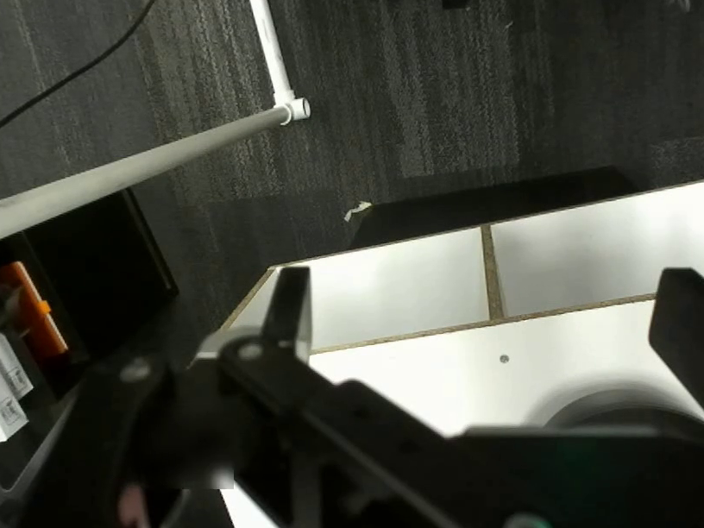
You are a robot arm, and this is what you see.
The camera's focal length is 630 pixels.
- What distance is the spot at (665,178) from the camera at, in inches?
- About 50.0 inches.
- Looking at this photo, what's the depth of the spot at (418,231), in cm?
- About 115.9 centimeters.
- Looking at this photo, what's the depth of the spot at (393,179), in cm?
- About 136.1 centimeters.
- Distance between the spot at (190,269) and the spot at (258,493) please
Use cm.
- About 146.3 centimeters.
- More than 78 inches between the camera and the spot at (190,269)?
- No.
